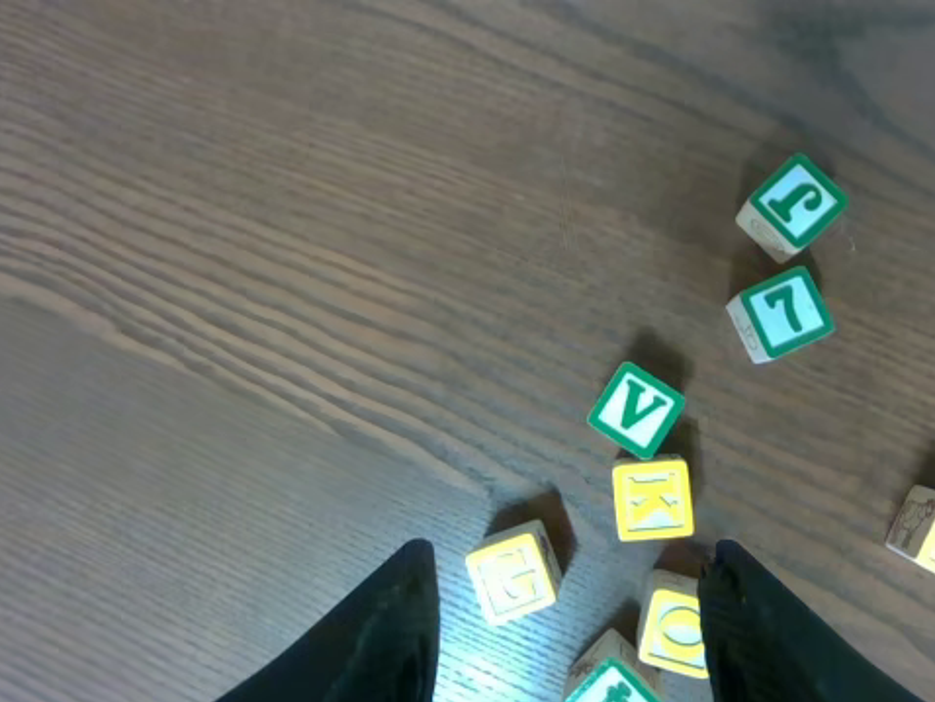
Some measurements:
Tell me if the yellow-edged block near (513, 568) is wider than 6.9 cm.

No.

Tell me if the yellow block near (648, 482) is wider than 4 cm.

No.

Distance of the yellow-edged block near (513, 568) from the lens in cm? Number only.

25.7

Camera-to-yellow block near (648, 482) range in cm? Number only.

25.5

